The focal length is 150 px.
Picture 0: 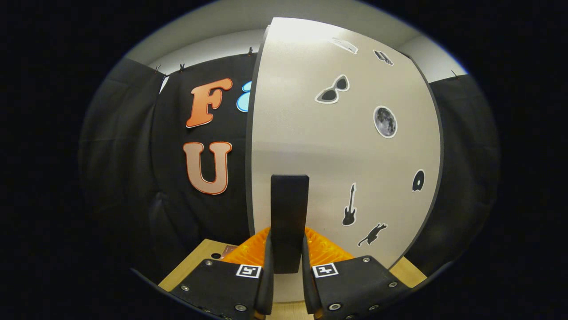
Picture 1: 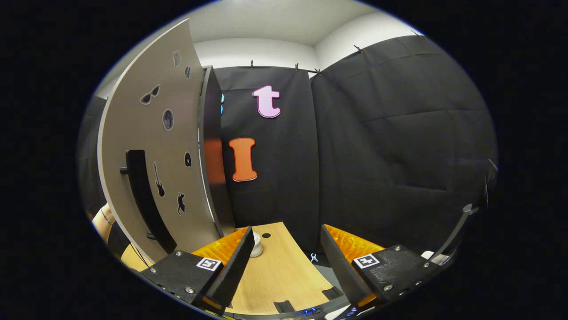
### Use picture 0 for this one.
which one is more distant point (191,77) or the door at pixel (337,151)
As for point (191,77) and the door at pixel (337,151), the farther away is point (191,77).

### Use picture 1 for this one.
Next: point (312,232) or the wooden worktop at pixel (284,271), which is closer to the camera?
Comparing point (312,232) with the wooden worktop at pixel (284,271), the nearer to the camera is the wooden worktop at pixel (284,271).

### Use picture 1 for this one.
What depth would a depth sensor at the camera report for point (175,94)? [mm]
The estimated depth of point (175,94) from the camera is 75 millimetres.

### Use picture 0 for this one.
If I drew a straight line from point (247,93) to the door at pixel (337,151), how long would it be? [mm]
The distance from point (247,93) to the door at pixel (337,151) is 694 millimetres.

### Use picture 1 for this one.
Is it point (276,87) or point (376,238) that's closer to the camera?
From the camera's viewpoint, the closer of point (276,87) and point (376,238) is point (376,238).

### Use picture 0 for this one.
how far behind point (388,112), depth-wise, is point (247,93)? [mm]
Point (247,93) is more remote from the camera than point (388,112) by 505 millimetres.

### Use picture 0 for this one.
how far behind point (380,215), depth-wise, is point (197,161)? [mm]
Subtracting the depth of point (380,215) from that of point (197,161) gives 516 millimetres.

